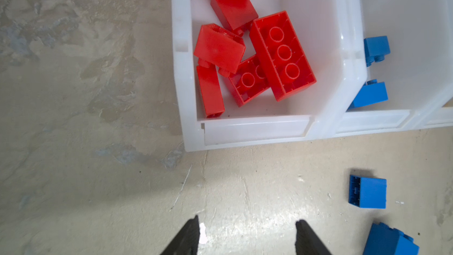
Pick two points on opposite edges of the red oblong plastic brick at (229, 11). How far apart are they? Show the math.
Real span: about 3.5 cm
Edge pixels: (219, 18), (249, 0)
Span in pixels = sqrt((249 - 219)^2 + (18 - 0)^2) = 35 px
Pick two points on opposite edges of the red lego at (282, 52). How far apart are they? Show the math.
Real span: about 3.7 cm
Edge pixels: (260, 63), (300, 45)
Span in pixels = sqrt((300 - 260)^2 + (63 - 45)^2) = 44 px
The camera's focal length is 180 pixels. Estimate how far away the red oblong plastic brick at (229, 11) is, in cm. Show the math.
Distance from the camera = focal length * real span / span in pixels = 180 * 3.5 / 35 = 18.0 cm
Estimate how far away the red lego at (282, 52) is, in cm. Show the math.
Distance from the camera = focal length * real span / span in pixels = 180 * 3.7 / 44 = 15.1 cm
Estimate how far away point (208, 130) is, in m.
0.137
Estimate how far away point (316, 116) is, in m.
0.154
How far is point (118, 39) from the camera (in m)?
0.162
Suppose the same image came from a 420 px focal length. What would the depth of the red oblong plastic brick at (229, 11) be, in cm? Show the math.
Distance from the camera = focal length * real span / span in pixels = 420 * 3.5 / 35 = 42.0 cm
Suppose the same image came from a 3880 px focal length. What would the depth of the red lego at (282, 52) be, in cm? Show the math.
Distance from the camera = focal length * real span / span in pixels = 3880 * 3.7 / 44 = 326.3 cm
